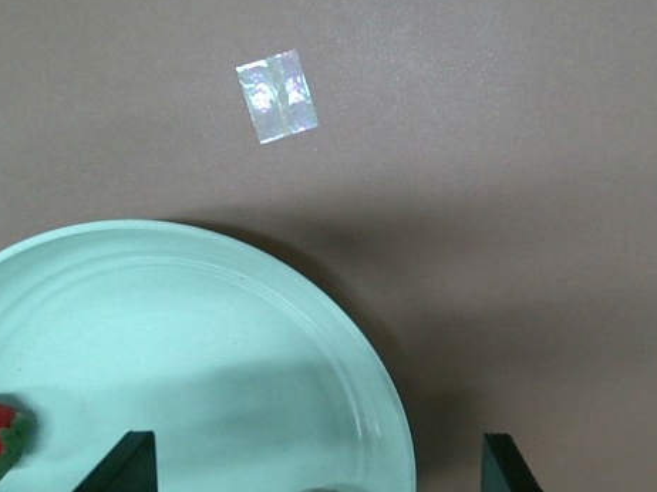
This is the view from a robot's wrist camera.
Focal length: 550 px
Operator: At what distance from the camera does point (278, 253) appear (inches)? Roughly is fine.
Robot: Estimated at 9 inches.
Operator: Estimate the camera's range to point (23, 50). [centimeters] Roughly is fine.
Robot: It's about 21 centimeters away.
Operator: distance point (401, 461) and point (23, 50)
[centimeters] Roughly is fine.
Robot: I get 21 centimeters.
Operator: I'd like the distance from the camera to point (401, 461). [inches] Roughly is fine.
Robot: It's about 8 inches away.
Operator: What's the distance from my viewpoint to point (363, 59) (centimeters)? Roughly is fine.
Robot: About 20 centimeters.
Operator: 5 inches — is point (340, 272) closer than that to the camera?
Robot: no
